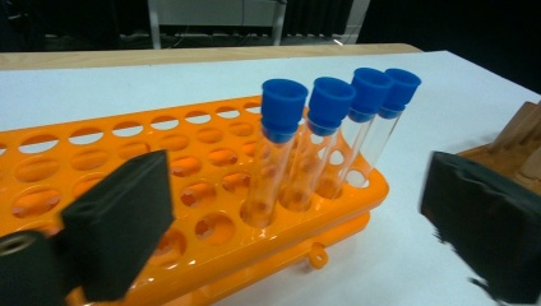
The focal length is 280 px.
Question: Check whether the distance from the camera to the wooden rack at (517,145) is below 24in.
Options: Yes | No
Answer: Yes

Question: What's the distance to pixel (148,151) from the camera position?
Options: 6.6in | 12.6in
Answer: 6.6in

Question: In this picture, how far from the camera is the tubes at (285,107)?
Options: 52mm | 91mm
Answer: 91mm

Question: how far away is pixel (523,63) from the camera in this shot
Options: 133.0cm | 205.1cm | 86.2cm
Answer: 86.2cm

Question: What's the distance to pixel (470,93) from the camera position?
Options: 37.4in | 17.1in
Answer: 17.1in

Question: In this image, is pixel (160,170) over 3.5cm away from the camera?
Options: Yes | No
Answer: Yes

